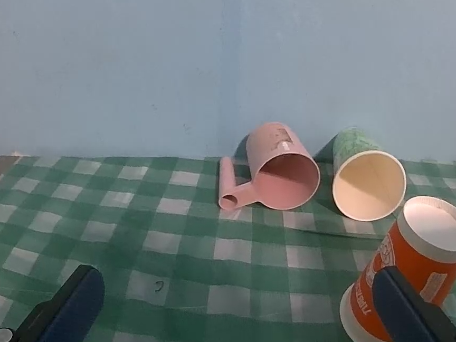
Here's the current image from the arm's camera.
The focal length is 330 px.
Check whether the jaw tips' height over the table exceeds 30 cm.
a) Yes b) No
b
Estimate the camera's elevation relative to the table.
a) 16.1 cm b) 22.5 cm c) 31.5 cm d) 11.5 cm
b
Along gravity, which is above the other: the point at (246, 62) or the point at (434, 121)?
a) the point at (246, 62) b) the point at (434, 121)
a
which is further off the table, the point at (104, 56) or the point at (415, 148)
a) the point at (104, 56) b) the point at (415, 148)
a
